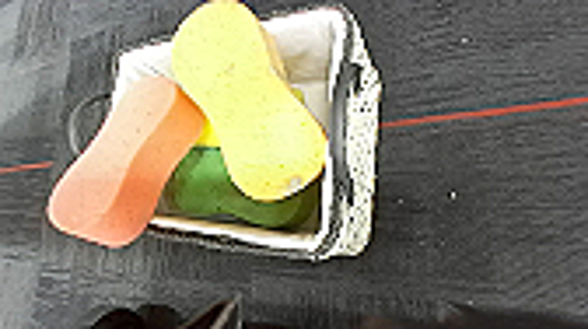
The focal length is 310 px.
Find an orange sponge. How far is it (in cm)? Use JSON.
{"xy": [106, 190], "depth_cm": 35.0}
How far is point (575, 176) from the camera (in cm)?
35.7
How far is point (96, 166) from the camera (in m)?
0.38
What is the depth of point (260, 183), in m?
0.33
